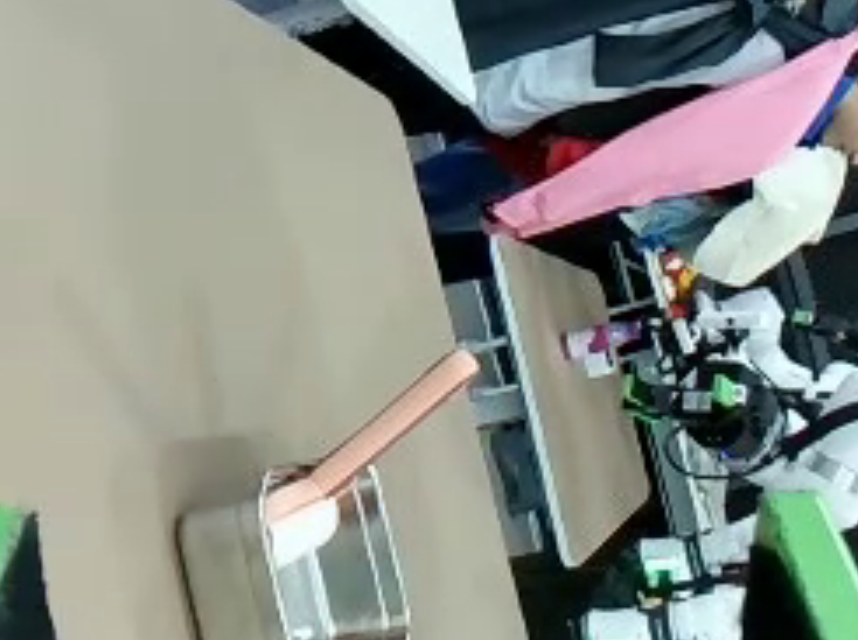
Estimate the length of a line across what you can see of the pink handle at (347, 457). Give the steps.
Physical size ≈ 13.6 cm
Edge pixels: (268, 520), (474, 357)
Size in pixels = √((474 − 268)² + (520 − 357)²) = 263 px
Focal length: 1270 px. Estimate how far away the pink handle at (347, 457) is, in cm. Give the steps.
Distance from the camera = focal length × physical size / size in pixels = 1270 × 13.6 / 263 = 65.7 cm
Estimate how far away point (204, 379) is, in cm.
72.0
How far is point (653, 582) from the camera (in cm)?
235.0
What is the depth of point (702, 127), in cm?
211.0
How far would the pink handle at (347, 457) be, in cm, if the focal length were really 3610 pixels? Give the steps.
Distance from the camera = focal length × physical size / size in pixels = 3610 × 13.6 / 263 = 186.7 cm
